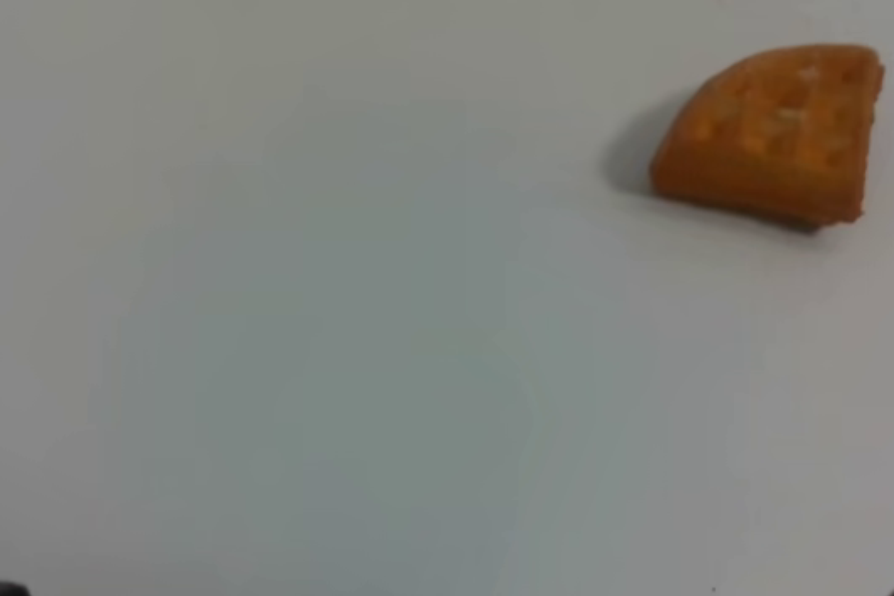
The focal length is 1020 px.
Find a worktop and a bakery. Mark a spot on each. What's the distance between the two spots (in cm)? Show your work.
Worktop: pixel (292, 415), depth: about 41.0 cm
Bakery: pixel (770, 133), depth: about 42.3 cm
Difference across the image: about 22.6 cm
Depth difference = 42.3 - 41.0 = 1.3 cm
Straight-line distance = sqrt(difference across the image^2 + depth difference^2) = sqrt(22.6^2 + 1.3^2) = 22.6 cm
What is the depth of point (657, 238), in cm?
45.4
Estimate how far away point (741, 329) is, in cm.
42.7
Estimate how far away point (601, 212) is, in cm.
46.3
